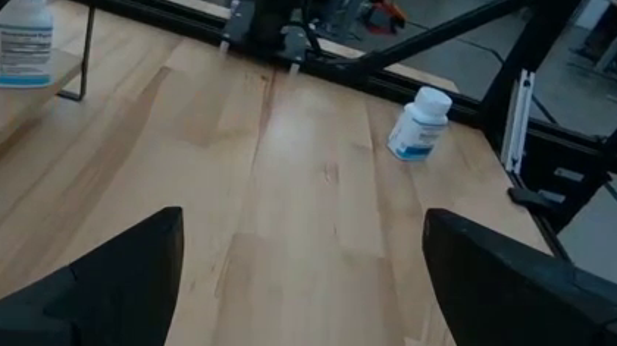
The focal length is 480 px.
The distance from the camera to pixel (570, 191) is 787 millimetres.
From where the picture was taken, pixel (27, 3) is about 336 millimetres away.
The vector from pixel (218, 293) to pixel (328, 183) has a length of 195 millimetres.
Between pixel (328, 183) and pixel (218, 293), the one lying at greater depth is pixel (328, 183).
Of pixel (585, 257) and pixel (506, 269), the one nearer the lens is pixel (506, 269).
